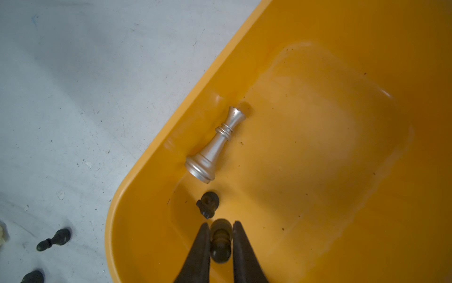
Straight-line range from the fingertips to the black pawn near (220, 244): twelve millimetres.
